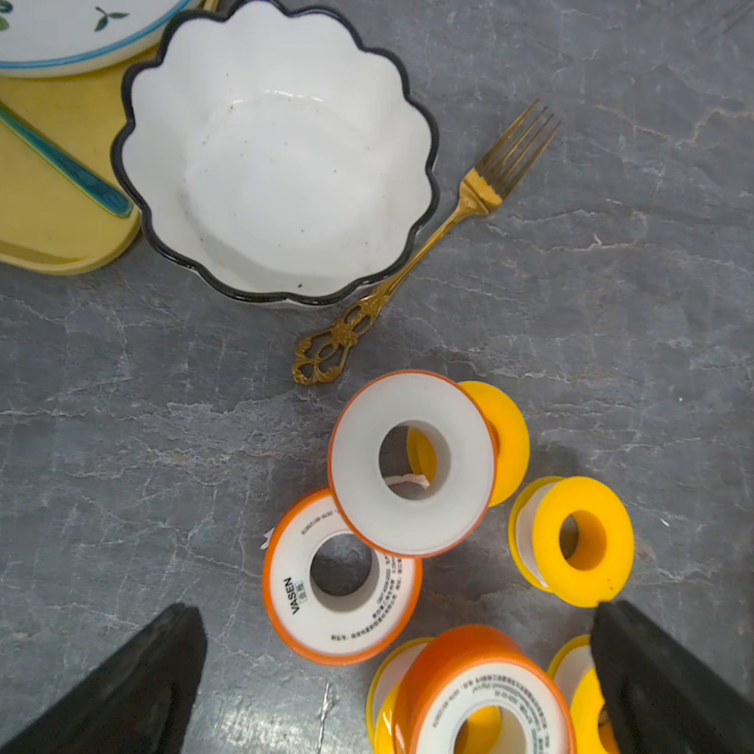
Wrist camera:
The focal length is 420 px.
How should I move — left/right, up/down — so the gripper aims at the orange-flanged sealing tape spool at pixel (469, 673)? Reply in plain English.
That's 1.2 inches to the right and 3.4 inches down.
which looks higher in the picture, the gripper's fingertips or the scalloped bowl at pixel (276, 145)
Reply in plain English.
The scalloped bowl at pixel (276, 145) is higher in the picture.
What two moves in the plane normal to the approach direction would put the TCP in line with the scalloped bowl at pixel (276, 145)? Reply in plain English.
Move the gripper 2.5 inches to the left and 3.6 inches up.
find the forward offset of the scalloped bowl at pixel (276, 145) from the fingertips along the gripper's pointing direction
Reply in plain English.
Approx. 7.5 inches.
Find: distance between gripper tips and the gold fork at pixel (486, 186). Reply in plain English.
9.2 inches.
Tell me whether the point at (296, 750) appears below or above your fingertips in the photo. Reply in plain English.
In the photo, the point at (296, 750) is below the fingertips.
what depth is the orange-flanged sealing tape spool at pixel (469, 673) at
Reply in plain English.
Maybe 6.7 inches.
